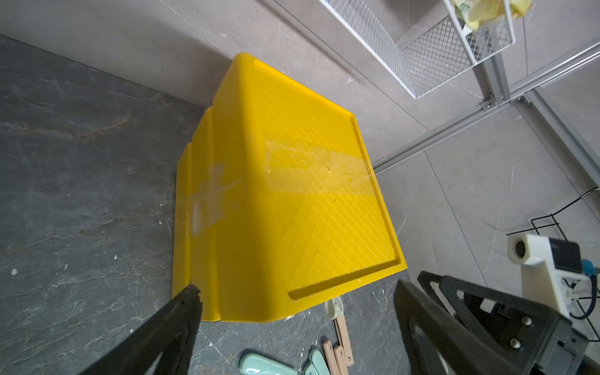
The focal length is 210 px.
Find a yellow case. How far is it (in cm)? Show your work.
Location: (292, 195)
Endpoints: (221, 84), (300, 311)
Size in pixels = √((300 - 221)² + (311 - 84)²) = 240 px
Actual size ≈ 19.8 cm
Depth = focal length · actual size / size in pixels = 210 · 19.8 / 240 = 17.3 cm
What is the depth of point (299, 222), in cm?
15.5
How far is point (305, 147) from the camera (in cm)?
19.7
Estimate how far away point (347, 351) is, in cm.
40.3
